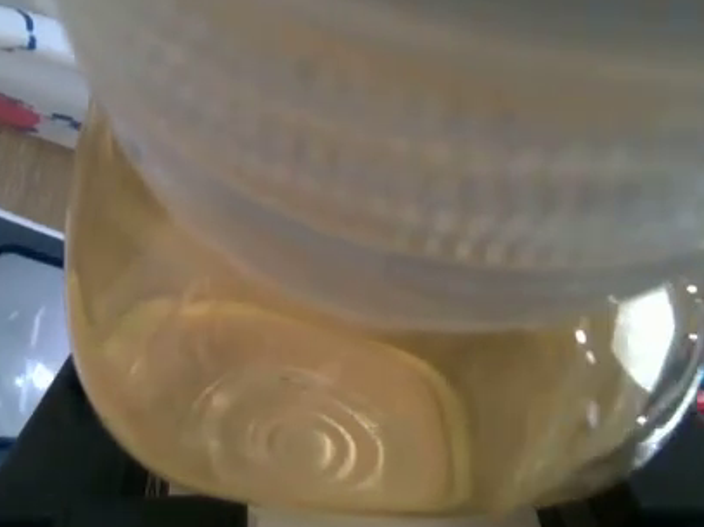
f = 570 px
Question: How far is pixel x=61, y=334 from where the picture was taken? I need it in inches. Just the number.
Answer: 8.0

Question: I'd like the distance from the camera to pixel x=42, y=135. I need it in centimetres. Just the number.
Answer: 25.1

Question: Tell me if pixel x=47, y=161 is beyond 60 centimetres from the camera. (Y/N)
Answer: N

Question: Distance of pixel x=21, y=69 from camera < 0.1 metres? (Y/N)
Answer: N

